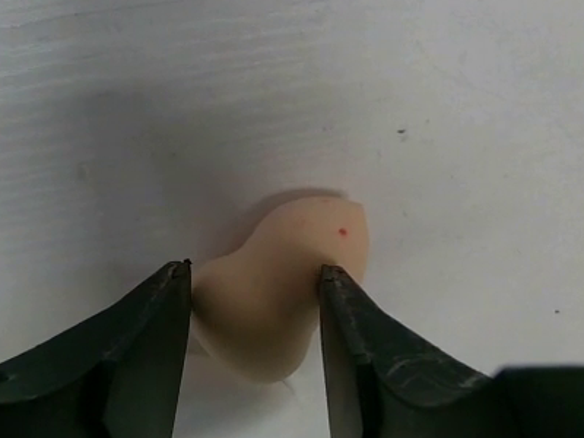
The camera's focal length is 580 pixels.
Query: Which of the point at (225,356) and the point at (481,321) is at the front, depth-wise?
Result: point at (225,356)
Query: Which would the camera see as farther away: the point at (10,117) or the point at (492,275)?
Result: point at (492,275)
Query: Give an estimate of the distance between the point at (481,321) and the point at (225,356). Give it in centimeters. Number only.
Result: 10.9
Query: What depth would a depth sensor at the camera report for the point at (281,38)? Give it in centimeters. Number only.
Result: 14.6
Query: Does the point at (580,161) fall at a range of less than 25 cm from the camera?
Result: yes
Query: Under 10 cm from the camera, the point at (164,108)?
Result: no
